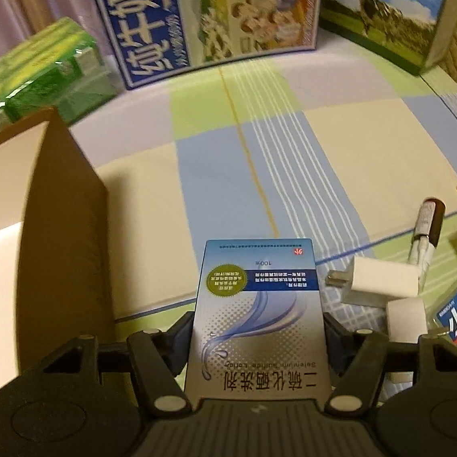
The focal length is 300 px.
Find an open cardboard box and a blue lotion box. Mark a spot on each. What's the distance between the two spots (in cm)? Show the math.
Open cardboard box: pixel (24, 238), depth ≈ 12.3 cm
Blue lotion box: pixel (258, 307), depth ≈ 13.3 cm
Gap across the image ≈ 12.8 cm
Depth gap = 13.3 - 12.3 = 1.0 cm
Straight-line distance = √(gap across the image² + depth gap²) = √(12.8² + 1.0²) = 12.8 cm
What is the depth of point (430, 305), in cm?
22.1
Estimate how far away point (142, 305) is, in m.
0.228
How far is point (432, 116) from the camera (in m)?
0.319
